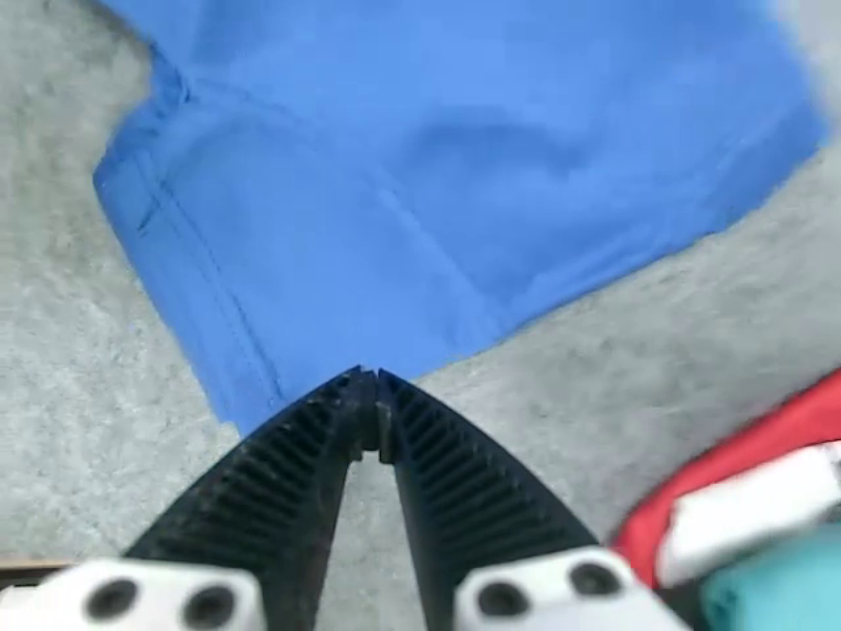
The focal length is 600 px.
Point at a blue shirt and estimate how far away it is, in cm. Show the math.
Pixel: (434, 172)
Edges: (107, 216), (741, 216)
Span in the image = 741 - 107 = 634 px
Real span ≈ 22.0 cm
Distance from the camera = focal length · real span / span in the image = 600 · 22.0 / 634 = 20.8 cm
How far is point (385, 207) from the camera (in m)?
0.205
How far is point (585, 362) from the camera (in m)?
0.230
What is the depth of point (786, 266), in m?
0.221
